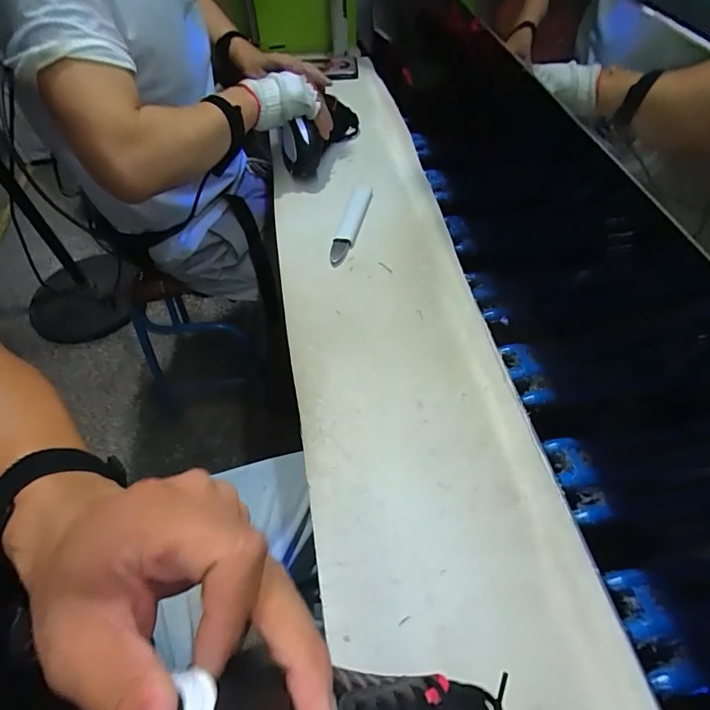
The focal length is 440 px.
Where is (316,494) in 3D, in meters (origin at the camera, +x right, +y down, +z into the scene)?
(-0.037, 0.131, 0.419)

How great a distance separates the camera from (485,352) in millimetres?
509

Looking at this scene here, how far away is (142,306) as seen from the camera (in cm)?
93.4

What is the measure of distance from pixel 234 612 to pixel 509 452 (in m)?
0.346

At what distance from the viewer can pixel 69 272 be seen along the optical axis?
1.473 m

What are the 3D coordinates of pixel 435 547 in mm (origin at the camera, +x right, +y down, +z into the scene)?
(70, 167, 392)

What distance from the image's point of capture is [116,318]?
1.546 metres

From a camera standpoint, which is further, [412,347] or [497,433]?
[412,347]

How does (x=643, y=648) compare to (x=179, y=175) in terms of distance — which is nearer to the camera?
(x=643, y=648)

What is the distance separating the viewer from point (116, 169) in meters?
0.514

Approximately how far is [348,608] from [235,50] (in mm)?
947

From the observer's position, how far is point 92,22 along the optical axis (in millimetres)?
488

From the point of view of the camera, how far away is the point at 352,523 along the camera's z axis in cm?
40.5

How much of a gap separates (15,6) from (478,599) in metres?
0.733

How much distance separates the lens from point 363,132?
0.780 metres

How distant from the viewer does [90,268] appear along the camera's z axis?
1.534m

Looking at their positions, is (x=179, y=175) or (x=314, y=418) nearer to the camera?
(x=314, y=418)

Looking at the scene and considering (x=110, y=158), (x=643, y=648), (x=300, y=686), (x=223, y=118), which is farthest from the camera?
(x=223, y=118)

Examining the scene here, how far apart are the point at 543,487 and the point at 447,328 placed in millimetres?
200

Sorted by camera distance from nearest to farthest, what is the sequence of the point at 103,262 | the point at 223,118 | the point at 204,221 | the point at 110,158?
the point at 110,158 < the point at 223,118 < the point at 204,221 < the point at 103,262

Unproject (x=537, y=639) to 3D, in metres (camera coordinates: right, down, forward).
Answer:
(0.142, 0.221, 0.353)

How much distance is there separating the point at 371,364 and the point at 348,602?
23.7cm

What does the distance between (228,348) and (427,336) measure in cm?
97.8
